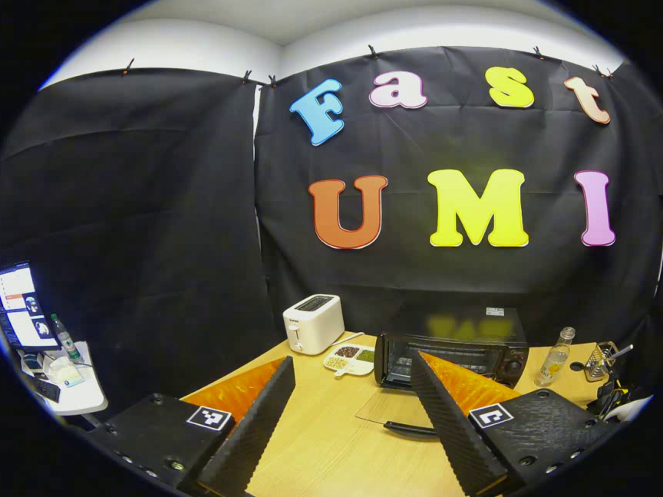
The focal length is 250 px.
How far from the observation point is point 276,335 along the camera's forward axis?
1.057m

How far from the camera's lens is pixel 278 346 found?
741 mm

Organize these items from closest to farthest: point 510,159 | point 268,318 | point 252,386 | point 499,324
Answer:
point 252,386, point 499,324, point 510,159, point 268,318

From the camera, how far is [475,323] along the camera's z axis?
1.439ft

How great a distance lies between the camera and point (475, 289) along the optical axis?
66.1 centimetres

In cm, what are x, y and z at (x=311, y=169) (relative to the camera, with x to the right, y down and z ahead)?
(-8.1, -35.0, 91.7)

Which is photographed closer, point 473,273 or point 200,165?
point 473,273

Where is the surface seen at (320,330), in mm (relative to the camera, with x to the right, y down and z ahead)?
(-36, 268, 674)

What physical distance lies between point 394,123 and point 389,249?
520 millimetres

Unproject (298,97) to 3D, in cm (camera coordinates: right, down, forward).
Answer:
(-16.7, -76.7, 89.6)

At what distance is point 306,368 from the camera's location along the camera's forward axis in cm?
60.6

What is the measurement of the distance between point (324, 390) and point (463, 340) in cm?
35.3

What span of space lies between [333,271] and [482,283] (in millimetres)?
522

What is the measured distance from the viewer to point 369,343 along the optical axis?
72.5 cm

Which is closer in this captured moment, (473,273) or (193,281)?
(473,273)

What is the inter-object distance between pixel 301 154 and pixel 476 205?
69.2cm

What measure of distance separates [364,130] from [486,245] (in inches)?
24.63

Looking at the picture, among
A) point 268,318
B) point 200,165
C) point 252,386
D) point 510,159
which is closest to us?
point 252,386

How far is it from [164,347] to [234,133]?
1.014 m

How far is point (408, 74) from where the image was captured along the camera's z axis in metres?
0.688

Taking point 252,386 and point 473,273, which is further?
point 473,273

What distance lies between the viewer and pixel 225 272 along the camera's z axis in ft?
2.963

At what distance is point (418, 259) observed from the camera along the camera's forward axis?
0.758 meters
